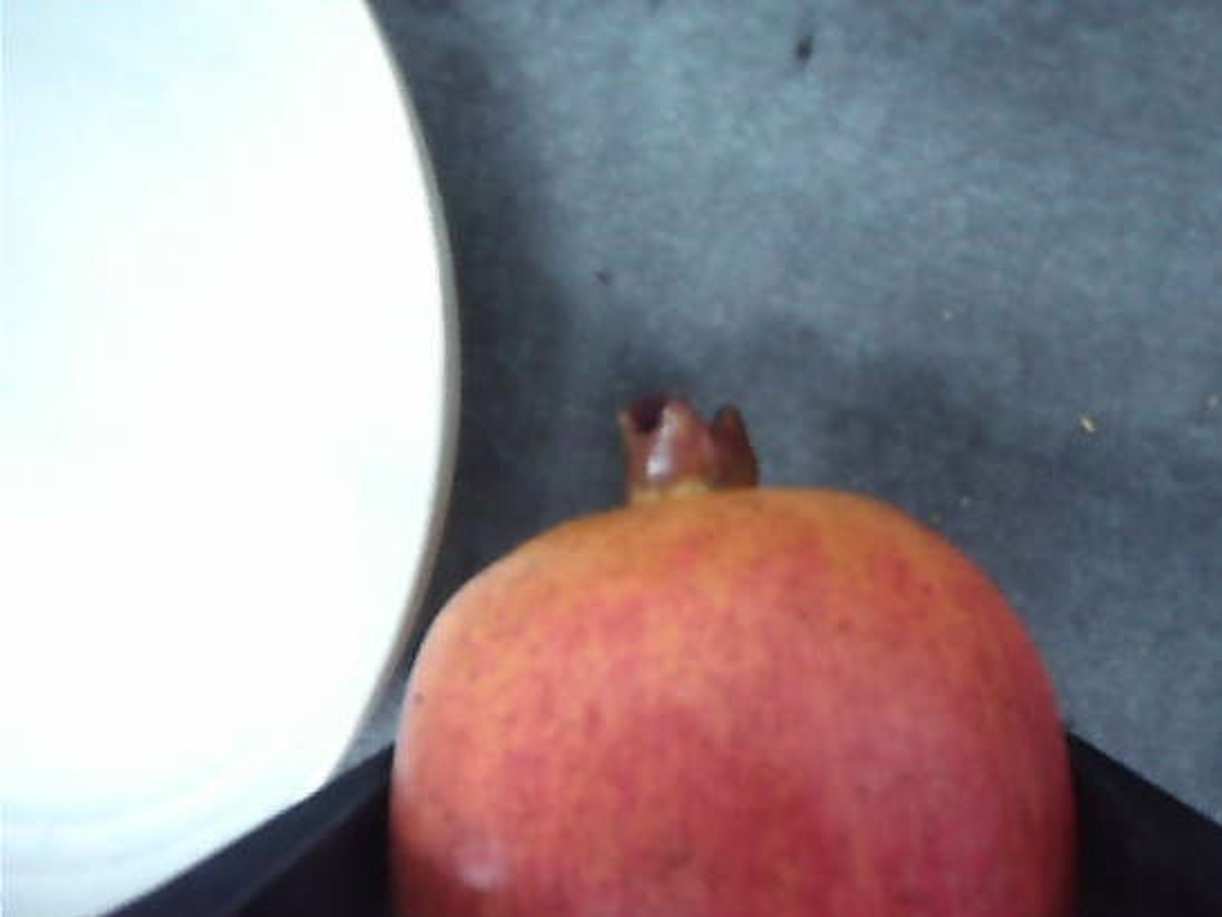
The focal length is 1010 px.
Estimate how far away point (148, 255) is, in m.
0.169
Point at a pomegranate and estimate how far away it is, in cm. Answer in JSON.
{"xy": [736, 813], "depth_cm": 8.4}
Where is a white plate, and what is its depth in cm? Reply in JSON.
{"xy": [230, 378], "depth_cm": 16.8}
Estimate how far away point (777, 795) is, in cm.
8.5
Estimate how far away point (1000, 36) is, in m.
0.139
